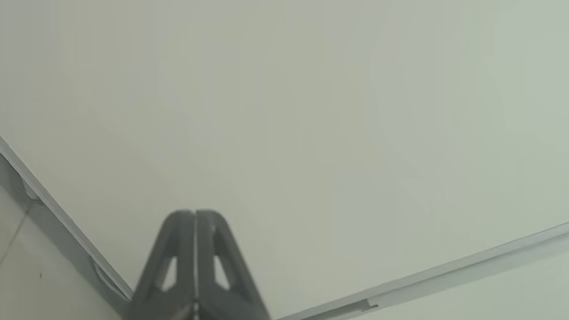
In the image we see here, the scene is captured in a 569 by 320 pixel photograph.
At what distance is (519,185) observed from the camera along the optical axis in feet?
2.887

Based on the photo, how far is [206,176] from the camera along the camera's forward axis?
80.7 cm

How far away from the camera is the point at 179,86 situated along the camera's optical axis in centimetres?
70.9

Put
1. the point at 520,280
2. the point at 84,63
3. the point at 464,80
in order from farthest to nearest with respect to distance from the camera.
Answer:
the point at 520,280 → the point at 464,80 → the point at 84,63

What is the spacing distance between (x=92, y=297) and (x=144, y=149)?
0.339m

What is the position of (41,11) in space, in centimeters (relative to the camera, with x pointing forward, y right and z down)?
(62.0, -32.4, -20.0)

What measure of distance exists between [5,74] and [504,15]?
2.276 ft

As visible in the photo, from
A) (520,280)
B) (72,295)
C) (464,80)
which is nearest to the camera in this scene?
(464,80)

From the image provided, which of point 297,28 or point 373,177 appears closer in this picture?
point 297,28

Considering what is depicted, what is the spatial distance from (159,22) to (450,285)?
2.330 feet

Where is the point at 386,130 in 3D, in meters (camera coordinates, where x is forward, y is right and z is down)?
(0.794, 0.152, -0.044)

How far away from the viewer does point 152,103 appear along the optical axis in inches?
28.34

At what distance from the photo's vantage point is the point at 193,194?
827mm

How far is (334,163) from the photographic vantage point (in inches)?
32.28

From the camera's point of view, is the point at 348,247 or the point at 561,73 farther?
the point at 348,247

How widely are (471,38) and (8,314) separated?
2.509 feet

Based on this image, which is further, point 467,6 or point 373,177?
point 373,177

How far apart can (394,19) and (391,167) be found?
0.248 meters

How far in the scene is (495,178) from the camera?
34.10 inches

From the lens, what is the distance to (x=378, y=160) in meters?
0.826

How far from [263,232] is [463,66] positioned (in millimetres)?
416

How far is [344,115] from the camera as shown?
2.528 ft

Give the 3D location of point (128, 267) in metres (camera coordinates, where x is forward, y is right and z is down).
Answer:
(0.908, -0.295, 0.204)
